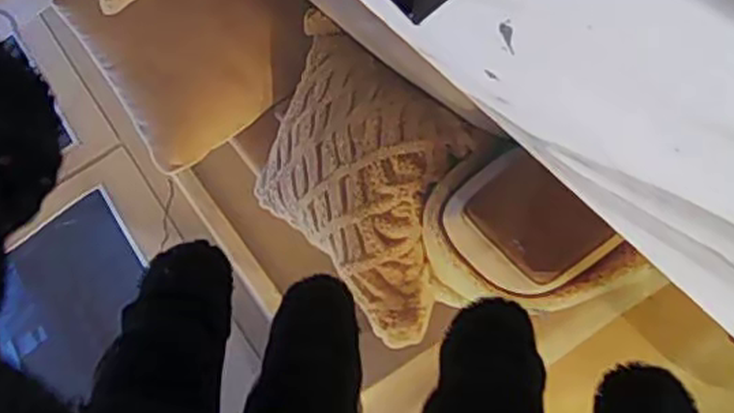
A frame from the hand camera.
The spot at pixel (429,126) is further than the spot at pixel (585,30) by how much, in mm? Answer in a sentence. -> The offset in depth of the spot at pixel (429,126) relative to the spot at pixel (585,30) is 303 mm.
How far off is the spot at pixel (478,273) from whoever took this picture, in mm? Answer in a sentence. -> The spot at pixel (478,273) lies at roughly 559 mm from the camera.
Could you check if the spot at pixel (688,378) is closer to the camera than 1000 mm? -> Yes.
